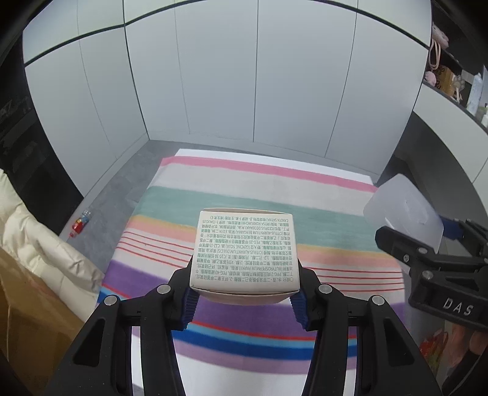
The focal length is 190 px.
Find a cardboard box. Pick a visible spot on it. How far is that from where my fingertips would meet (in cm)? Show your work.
Where the fingertips would meet: at (242, 254), depth ≈ 13.1 cm
Cardboard box: at (244, 261), depth ≈ 8.3 cm
Forward = object depth − fingertip depth = 8.3 − 13.1 = -4.8 cm
Right of the fingertips ≈ 0.1 cm
Down from the fingertips ≈ -0.9 cm
Distance = √(forward² + right² + down²) = √((-4.8)² + 0.1² + (-0.9)²) = 4.9 cm
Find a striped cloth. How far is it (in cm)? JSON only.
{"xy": [234, 341], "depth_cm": 21.5}
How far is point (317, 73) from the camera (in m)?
0.714
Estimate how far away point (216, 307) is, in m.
0.247
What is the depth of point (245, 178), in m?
0.417
